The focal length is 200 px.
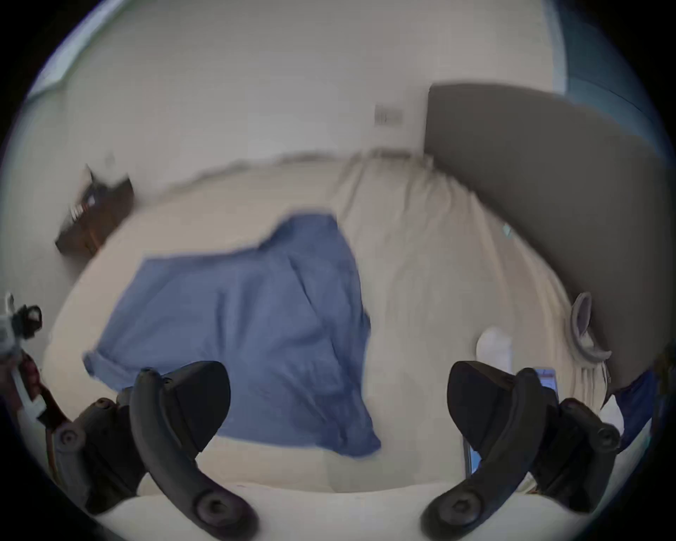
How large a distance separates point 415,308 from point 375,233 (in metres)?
0.243

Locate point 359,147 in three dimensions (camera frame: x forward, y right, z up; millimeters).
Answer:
(1082, 132, 764)

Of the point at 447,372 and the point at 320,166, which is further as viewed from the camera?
the point at 320,166

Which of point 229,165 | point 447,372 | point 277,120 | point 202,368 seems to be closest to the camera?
point 202,368

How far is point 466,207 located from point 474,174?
20.1 centimetres

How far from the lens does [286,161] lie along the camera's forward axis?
1.117m

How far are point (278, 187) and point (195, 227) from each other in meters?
0.393

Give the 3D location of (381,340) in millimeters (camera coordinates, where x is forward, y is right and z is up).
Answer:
(315, 73, -115)

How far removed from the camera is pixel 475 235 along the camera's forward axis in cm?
50.8

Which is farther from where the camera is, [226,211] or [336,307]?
[226,211]

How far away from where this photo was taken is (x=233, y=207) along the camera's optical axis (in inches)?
27.97

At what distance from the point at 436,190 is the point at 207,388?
919 millimetres

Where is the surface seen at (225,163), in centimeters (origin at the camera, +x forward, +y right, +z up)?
(106.3, -73.8, 71.1)

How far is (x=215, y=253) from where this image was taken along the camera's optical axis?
49.8 centimetres

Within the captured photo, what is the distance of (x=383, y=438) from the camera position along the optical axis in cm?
21.0

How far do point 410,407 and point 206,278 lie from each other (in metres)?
0.509

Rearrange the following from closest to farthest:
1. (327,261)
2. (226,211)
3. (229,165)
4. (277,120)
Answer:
(327,261)
(226,211)
(277,120)
(229,165)

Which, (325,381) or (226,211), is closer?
(325,381)

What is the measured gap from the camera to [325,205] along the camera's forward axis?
2.140ft

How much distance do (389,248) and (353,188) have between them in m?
0.404

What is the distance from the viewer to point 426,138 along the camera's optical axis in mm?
1006

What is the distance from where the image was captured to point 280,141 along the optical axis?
1.020 m

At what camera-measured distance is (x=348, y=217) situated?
58.8cm
